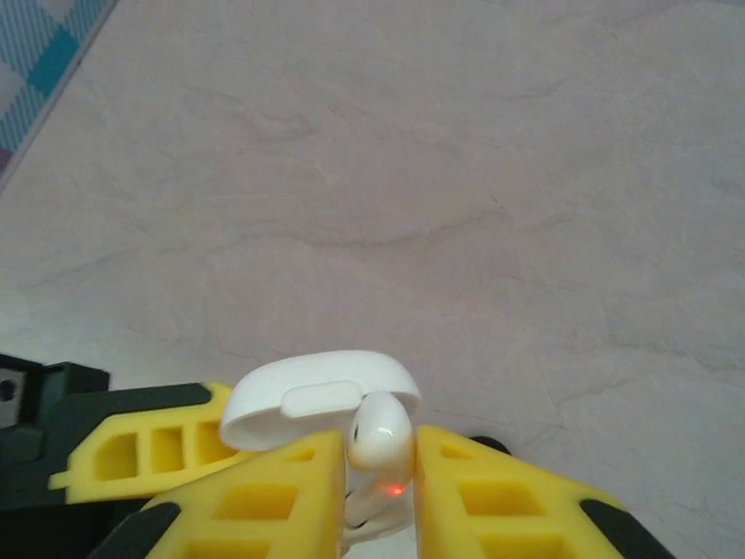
<question>what correction lines the end effector up with the white earbud? horizontal and vertical
(Unit: inches)</question>
<answer>0.0 right, 0.3 up</answer>
